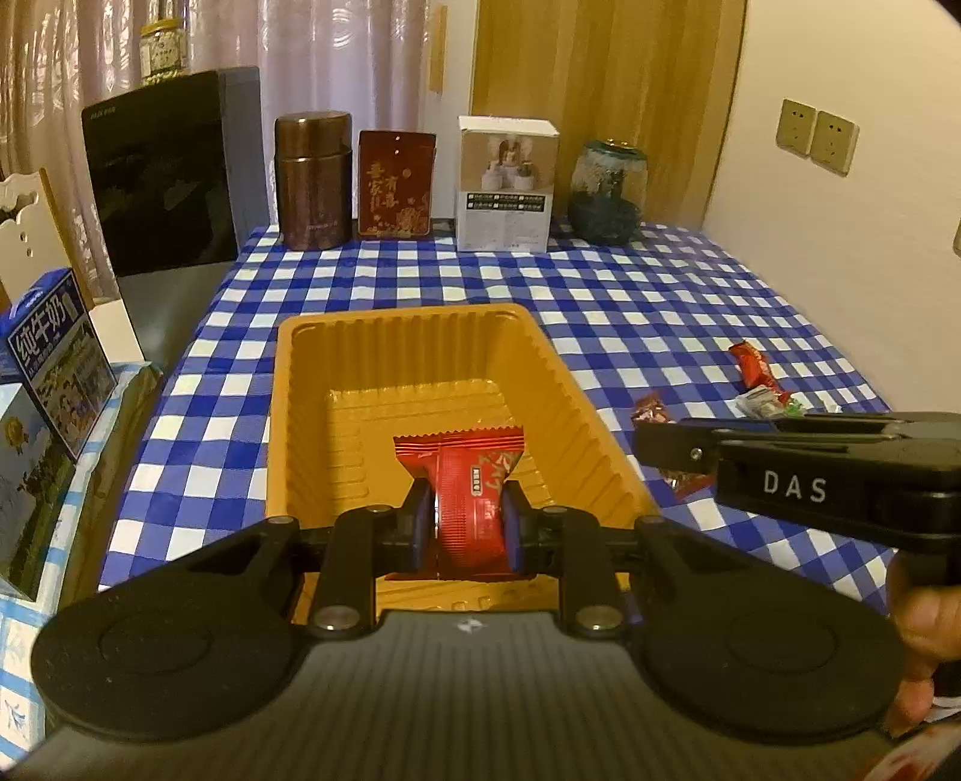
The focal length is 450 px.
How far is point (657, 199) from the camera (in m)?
0.767
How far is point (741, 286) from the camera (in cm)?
63.3
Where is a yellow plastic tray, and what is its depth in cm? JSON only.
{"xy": [358, 381], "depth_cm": 38.2}
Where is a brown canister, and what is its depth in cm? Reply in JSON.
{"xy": [315, 155], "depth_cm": 52.7}
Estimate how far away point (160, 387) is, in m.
0.872
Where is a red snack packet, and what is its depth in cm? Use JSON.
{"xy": [468, 467], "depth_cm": 15.2}
